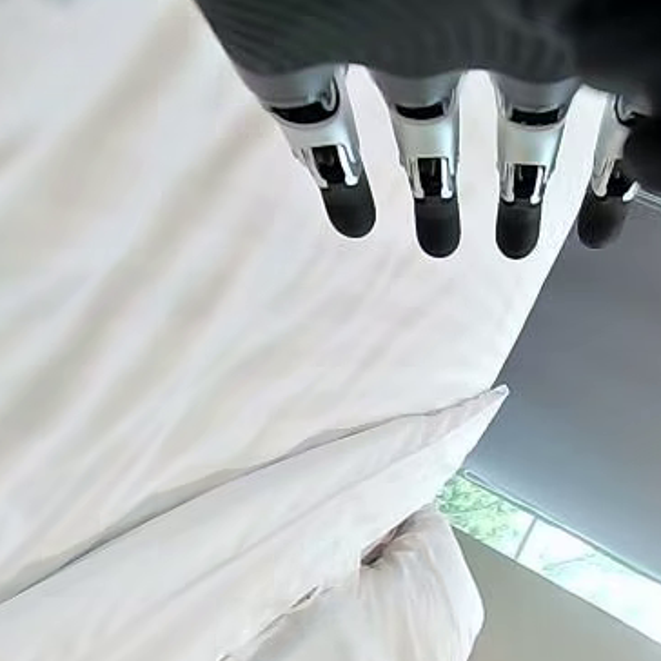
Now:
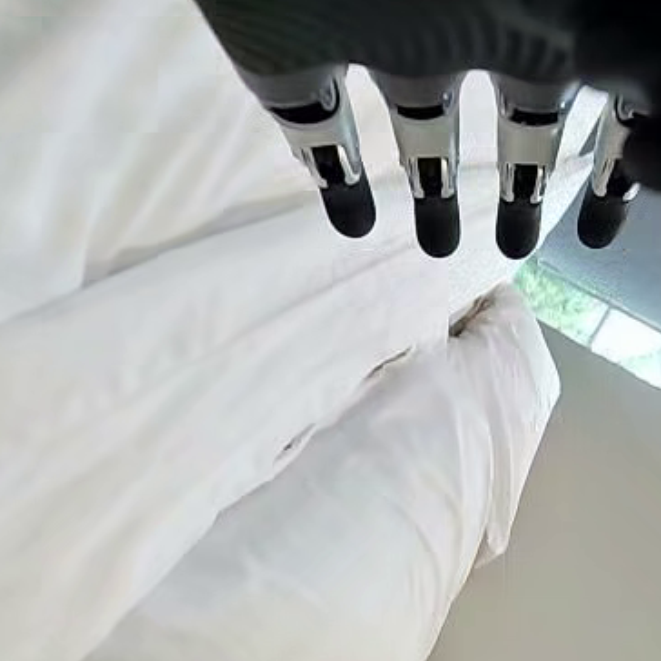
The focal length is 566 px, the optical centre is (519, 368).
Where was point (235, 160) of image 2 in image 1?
[153, 470]
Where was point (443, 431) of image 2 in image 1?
out of view
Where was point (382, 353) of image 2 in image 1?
[283, 602]
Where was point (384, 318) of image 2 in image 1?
[290, 567]
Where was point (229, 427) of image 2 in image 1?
out of view
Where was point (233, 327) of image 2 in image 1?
[120, 619]
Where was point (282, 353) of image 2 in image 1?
[170, 630]
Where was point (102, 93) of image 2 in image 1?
[33, 460]
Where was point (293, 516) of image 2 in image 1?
out of view
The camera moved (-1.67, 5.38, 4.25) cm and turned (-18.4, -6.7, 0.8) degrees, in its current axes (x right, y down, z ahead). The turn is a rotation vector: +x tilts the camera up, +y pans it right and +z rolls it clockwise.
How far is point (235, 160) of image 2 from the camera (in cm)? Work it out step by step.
Match in image 1: (153, 470)
Lens distortion: small
Corrected for the turn = (153, 470) rotated by (18.4, 6.7, -0.8) degrees = (243, 290)
Shift in y = 290 − 160 = 130 px
Pixels from centre = 290 − 368 = -78 px
Depth = (focal length × move down − pixels from centre × move ahead) ÷ shift = (566 × 5.38 − (-78) × 4.25) ÷ 130 = (3045.08 − (-331.5)) ÷ 130 = 3376.58 ÷ 130 = 26.0 cm
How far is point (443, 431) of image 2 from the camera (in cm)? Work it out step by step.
Match in image 1: out of view, so can't triangulate
Estimated depth ≈ 64.4 cm
